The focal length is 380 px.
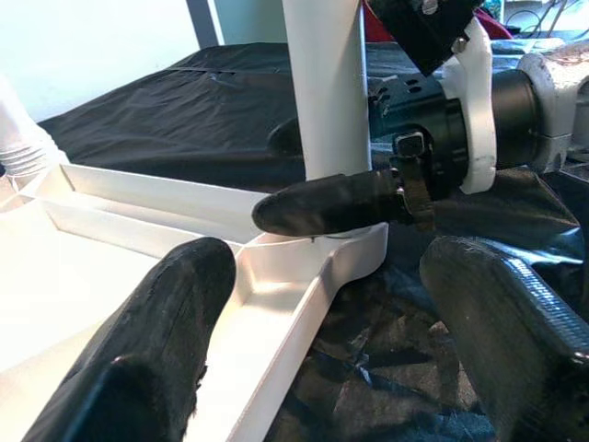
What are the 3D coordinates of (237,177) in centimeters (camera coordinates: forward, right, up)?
(33.9, -5.5, 3.9)

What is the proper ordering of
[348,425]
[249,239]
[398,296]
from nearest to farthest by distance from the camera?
1. [348,425]
2. [398,296]
3. [249,239]

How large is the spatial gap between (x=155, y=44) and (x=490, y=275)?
0.862m

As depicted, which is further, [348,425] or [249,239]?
[249,239]

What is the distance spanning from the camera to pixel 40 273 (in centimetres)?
26.6

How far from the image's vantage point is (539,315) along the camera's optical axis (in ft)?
0.203

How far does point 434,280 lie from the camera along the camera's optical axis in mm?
98

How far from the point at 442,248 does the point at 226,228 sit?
0.200 metres

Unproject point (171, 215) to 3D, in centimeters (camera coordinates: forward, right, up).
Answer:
(29.7, -10.1, 0.3)

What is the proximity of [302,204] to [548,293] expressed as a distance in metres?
0.129

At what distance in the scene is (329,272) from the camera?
0.668 ft

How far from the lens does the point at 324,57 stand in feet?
0.546

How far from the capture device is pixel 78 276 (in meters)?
0.256

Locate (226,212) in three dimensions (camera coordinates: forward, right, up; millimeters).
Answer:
(267, -52, 6)

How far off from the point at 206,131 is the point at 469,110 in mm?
332

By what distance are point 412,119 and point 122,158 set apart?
0.342 meters

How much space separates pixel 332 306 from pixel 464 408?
8.2 centimetres

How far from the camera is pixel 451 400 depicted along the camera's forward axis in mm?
164

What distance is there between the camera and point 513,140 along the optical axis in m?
0.173

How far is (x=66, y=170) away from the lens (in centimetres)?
34.0

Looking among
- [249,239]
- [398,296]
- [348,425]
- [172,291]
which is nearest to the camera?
[172,291]

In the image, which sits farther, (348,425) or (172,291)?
(348,425)

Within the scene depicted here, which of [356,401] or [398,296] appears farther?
[398,296]
